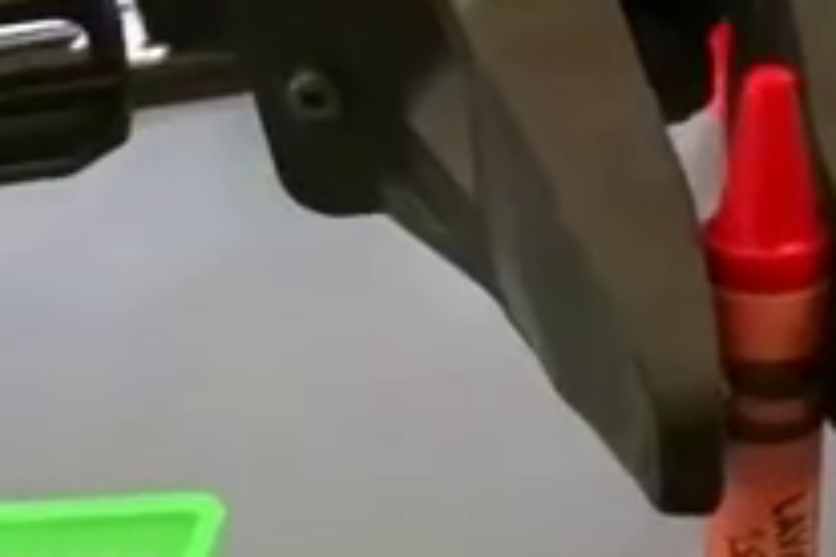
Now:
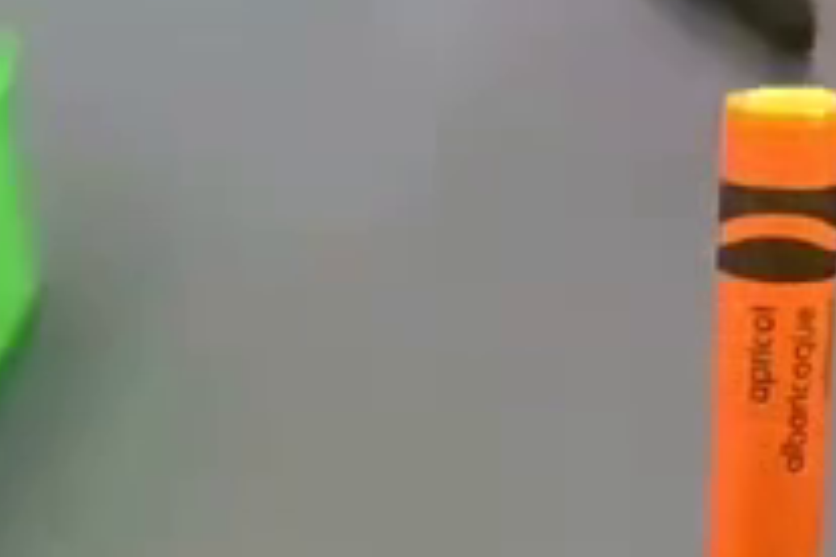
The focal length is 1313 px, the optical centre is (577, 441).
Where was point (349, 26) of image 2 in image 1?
[517, 416]
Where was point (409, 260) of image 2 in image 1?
out of view
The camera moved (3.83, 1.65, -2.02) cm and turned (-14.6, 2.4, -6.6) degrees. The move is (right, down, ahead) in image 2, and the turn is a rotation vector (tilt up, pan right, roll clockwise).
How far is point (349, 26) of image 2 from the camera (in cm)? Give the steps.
Same point in image 1: (517, 416)
Lens distortion: small
Corrected for the turn = (517, 416) rotated by (14.6, -2.4, 6.6) degrees = (481, 62)
Disparity in x = 481 - 349 = 132 px
Pixels from centre = 481 - 577 = -96 px
Depth = (focal length * move right - pixels from centre * move ahead) / disparity = (1313 * 3.83 - (-96) * (-2.02)) / 132 = (5028.79 - 193.92) / 132 = 4834.87 / 132 = 36.6 cm
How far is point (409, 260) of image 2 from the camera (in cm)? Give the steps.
Same point in image 1: out of view, so can't triangulate
Depth by eye: about 30.3 cm
